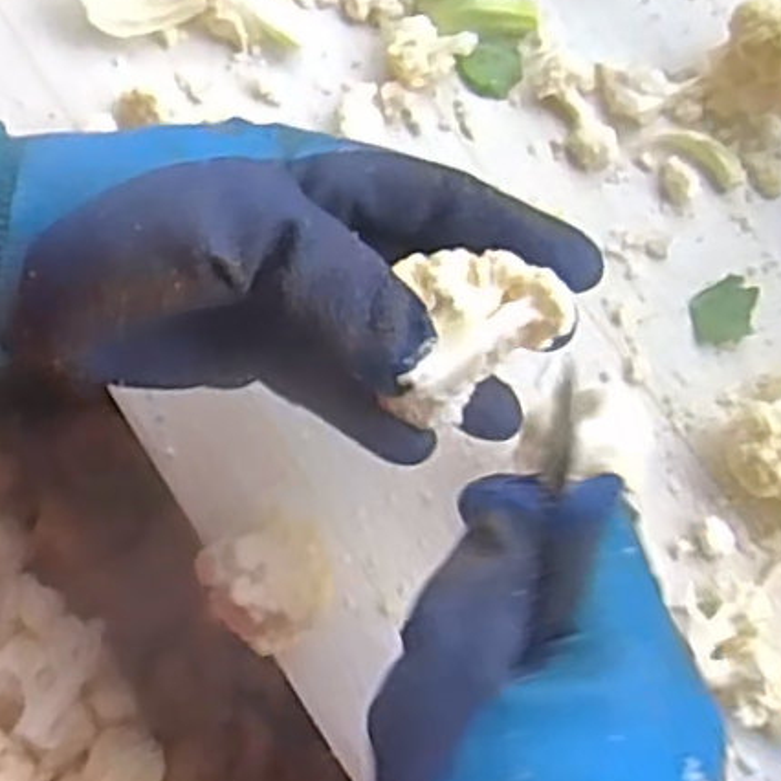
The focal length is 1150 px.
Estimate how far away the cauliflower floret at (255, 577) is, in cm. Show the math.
Edge pixels: (211, 613), (328, 561)
Real span ≈ 4.4 cm
Span in the image = √((328 − 211)² + (613 − 561)²) = 128 px
Distance = focal length × real span / span in the image = 1150 × 4.4 / 128 = 39.5 cm
